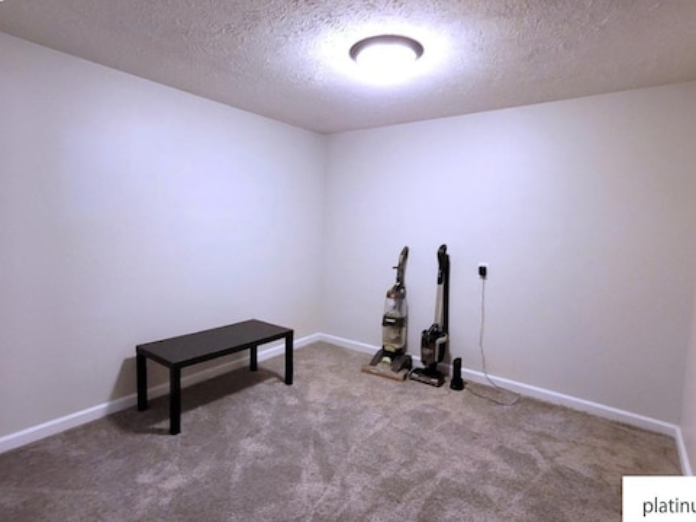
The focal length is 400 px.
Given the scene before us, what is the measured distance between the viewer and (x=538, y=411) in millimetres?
2963

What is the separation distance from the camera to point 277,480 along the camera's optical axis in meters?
2.06

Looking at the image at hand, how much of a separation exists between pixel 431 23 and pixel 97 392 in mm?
2951

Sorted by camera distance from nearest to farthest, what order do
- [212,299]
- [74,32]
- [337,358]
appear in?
[74,32], [212,299], [337,358]

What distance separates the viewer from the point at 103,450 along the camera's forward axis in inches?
88.4

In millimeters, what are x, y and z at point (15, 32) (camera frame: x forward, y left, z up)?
(2040, 1765, 1210)

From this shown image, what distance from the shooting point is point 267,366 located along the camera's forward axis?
3.66 meters

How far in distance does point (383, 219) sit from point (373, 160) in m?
0.60

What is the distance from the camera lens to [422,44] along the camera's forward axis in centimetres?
207

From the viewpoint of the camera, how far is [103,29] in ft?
6.46

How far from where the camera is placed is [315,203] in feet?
14.0

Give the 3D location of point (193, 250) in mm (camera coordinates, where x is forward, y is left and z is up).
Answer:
(3122, 1234, 86)

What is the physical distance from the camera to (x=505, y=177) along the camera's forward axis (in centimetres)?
322

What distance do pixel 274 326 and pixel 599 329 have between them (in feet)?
8.04

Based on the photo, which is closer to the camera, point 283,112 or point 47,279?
point 47,279

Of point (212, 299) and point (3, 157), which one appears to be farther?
point (212, 299)

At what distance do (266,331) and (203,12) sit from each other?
2216 mm

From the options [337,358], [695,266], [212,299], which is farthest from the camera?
[337,358]

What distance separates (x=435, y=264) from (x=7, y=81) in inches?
127

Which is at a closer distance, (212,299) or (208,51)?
(208,51)

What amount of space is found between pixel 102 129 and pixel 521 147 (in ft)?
9.80

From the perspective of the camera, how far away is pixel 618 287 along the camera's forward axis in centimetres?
283

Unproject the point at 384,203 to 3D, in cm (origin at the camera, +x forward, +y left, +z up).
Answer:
(391, -36, 56)
